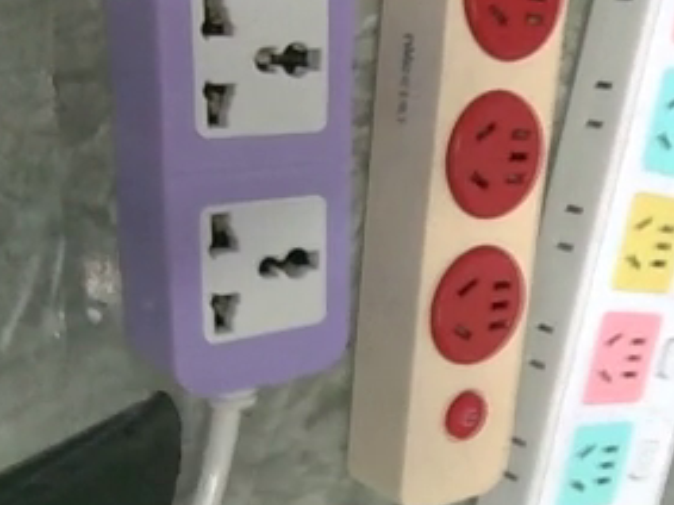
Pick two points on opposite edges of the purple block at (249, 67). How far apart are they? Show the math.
Real size ≈ 5.5 cm
Endpoints: (110, 67), (351, 67)
Size in pixels = 351 − 110 = 241 px
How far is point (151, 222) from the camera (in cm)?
21.4
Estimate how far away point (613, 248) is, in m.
0.312
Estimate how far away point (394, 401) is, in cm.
27.9
